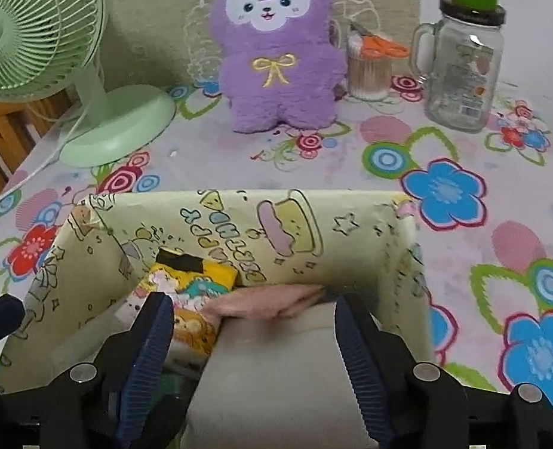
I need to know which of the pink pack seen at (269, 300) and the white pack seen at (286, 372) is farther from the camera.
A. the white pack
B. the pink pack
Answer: B
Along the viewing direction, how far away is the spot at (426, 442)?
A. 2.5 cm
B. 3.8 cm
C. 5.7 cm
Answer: C
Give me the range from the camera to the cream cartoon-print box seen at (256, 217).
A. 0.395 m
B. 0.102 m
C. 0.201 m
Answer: C
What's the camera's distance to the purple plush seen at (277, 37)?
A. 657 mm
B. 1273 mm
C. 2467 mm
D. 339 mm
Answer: D
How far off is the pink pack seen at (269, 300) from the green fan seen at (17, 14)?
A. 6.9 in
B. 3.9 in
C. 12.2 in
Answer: C
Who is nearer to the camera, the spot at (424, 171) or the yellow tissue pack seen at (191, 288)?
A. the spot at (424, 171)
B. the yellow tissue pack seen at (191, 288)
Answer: B
